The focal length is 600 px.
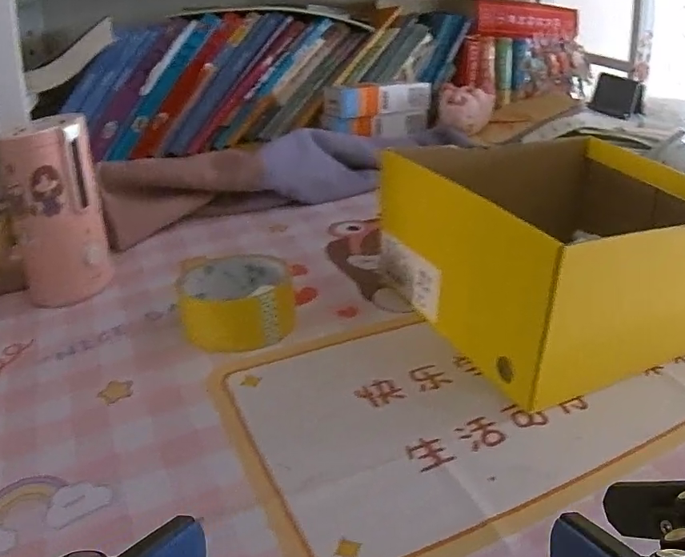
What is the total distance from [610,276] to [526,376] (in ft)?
0.27

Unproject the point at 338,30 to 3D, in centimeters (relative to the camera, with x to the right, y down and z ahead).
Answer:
(-1.1, -36.3, 81.9)

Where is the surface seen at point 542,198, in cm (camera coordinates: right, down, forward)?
(19.7, -8.4, 57.5)

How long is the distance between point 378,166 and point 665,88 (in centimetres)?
104.0

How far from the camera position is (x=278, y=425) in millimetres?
367

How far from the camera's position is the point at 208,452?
0.34 meters

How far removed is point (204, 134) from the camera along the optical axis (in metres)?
0.81

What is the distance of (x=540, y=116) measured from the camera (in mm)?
829

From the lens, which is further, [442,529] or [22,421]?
[22,421]

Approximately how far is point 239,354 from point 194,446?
10.2cm

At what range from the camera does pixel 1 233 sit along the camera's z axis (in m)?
0.63

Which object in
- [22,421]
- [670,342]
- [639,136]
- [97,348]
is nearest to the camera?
[22,421]

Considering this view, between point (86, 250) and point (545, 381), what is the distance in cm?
40.5

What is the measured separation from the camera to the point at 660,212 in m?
0.50

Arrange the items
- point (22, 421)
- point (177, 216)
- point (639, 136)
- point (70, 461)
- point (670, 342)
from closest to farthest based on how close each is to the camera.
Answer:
point (70, 461) → point (22, 421) → point (670, 342) → point (177, 216) → point (639, 136)

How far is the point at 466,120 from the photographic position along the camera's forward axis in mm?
831

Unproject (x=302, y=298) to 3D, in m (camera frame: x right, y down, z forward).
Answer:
(-0.035, 0.017, 0.514)

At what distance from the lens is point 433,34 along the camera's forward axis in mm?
886

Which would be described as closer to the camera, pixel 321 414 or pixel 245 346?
pixel 321 414

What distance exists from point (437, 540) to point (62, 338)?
355mm

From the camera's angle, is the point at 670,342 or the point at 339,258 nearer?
the point at 670,342

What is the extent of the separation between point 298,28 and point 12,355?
22.75 inches

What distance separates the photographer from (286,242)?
62.4 centimetres
